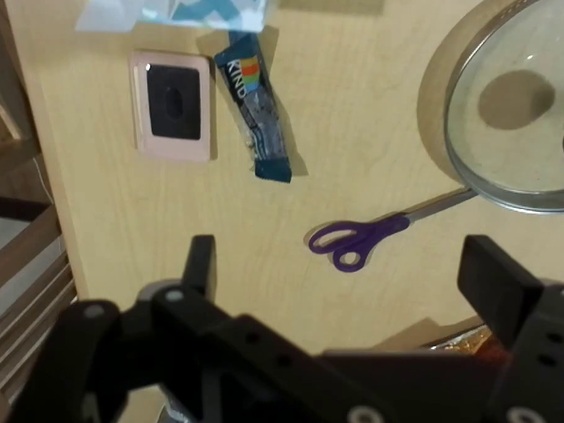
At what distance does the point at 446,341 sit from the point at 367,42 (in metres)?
0.391

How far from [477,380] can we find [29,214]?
170.7 centimetres

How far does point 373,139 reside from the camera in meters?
0.454

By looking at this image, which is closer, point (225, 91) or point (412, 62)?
point (412, 62)

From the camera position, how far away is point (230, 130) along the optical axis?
46.6 centimetres

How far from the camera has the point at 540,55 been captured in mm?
391

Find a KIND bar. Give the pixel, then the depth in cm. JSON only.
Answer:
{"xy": [260, 114], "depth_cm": 43.0}

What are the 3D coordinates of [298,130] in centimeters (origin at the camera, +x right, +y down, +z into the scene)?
(1.6, -8.2, 45.7)

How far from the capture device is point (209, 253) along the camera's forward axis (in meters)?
0.139

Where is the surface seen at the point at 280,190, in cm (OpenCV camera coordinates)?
(-0.2, -2.4, 50.3)

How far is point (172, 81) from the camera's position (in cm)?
43.0

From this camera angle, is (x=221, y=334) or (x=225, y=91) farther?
(x=225, y=91)

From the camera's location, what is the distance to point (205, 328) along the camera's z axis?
9.6 centimetres

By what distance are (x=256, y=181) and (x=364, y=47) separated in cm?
17.8

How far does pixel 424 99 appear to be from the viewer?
0.425 metres

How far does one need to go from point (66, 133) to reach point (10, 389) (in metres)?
0.547

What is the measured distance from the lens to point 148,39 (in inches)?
16.55

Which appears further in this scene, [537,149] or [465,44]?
[537,149]
